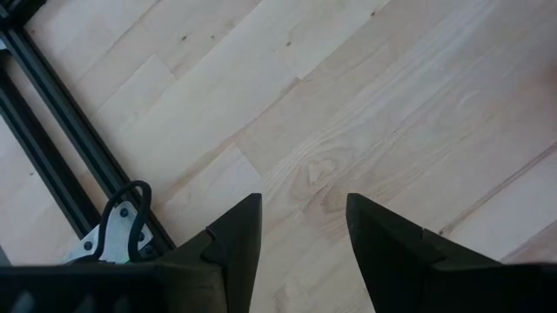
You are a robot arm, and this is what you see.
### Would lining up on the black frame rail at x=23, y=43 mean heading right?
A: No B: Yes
A

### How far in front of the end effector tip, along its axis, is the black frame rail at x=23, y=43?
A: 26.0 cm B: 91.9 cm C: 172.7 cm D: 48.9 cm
A

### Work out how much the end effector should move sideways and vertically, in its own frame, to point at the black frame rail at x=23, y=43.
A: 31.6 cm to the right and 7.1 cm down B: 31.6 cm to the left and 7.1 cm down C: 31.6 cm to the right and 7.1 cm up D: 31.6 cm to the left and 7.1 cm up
D

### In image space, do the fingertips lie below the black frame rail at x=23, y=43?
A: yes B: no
A

